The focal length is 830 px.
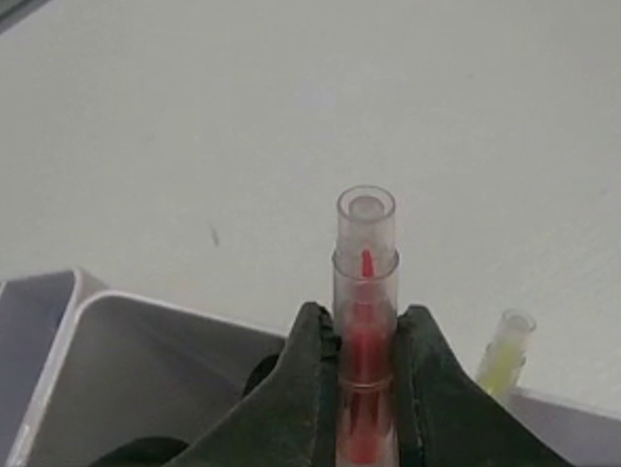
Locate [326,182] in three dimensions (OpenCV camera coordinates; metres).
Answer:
(0.007, -0.022, 0.360)

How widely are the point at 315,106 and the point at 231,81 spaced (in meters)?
0.05

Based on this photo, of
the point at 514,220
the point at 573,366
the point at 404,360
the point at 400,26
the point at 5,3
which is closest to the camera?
the point at 404,360

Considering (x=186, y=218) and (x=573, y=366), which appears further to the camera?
(x=186, y=218)

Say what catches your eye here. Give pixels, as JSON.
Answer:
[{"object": "thin red pen", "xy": [366, 239]}, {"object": "yellow highlighter", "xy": [501, 347]}]

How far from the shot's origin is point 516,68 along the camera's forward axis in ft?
1.14

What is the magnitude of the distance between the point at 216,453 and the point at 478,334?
0.754 feet

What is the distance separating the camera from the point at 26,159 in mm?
444

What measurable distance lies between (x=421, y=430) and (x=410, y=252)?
0.24m

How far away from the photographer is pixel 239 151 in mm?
388

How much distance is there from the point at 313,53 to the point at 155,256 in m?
0.12

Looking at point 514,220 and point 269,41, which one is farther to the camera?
point 269,41

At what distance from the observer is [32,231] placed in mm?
418

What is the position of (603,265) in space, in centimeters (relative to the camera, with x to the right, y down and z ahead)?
(10.6, 1.2, 29.5)

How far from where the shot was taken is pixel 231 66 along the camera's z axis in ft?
1.36

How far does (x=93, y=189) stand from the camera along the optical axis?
414 mm

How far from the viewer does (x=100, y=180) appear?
41.5 cm

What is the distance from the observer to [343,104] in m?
0.38
